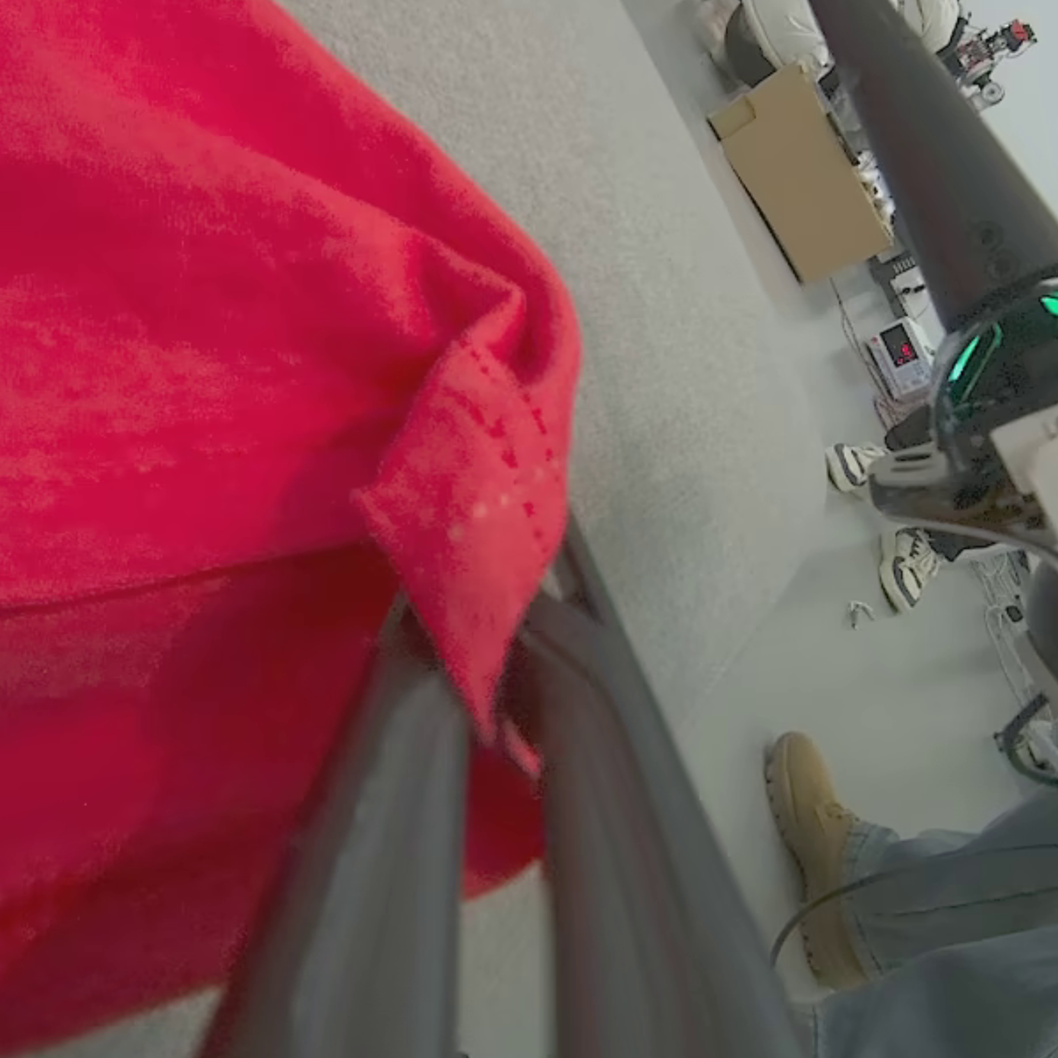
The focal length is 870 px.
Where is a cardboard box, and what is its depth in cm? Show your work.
Location: (801, 175)
Edge pixels: (752, 89), (850, 267)
Apparent size = √((850 - 752)² + (267 - 89)²) = 203 px
Physical size ≈ 61.3 cm
Depth = focal length · physical size / apparent size = 870 · 61.3 / 203 = 262.7 cm
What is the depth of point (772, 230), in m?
2.665
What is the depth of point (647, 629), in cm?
25.4
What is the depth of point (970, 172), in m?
0.159
